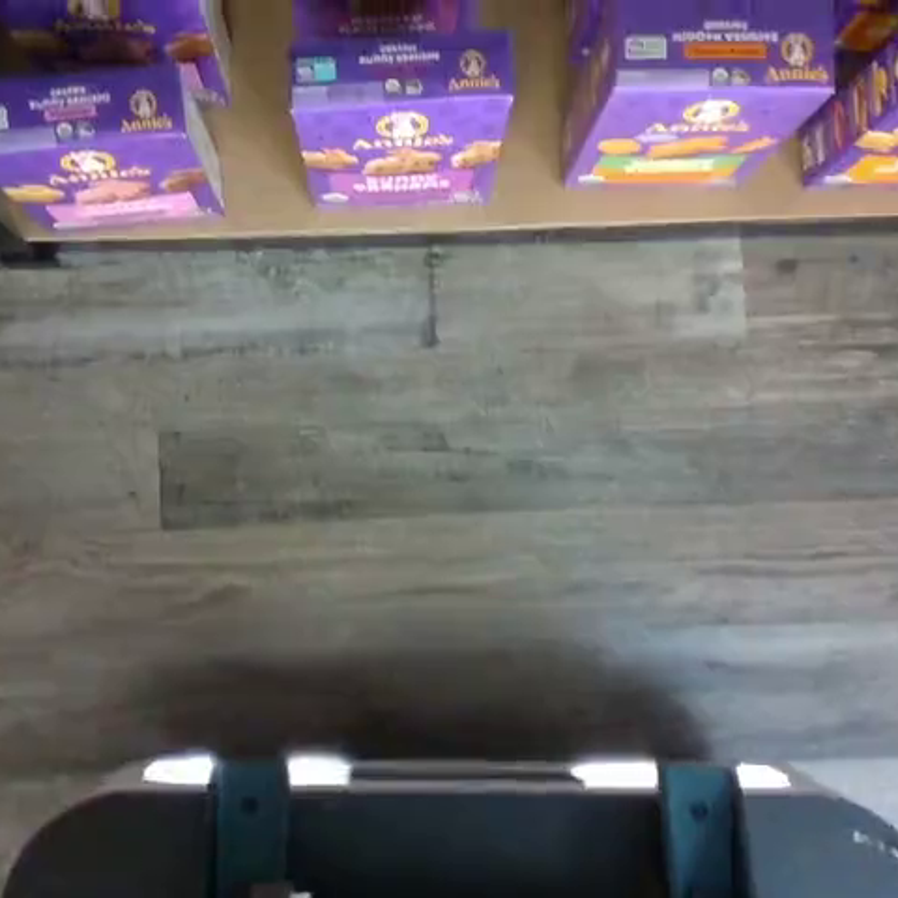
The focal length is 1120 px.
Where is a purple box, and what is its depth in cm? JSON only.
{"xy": [401, 116], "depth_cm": 71.9}
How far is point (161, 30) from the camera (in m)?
0.77
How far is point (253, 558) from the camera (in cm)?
94.7
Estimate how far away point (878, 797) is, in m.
0.92
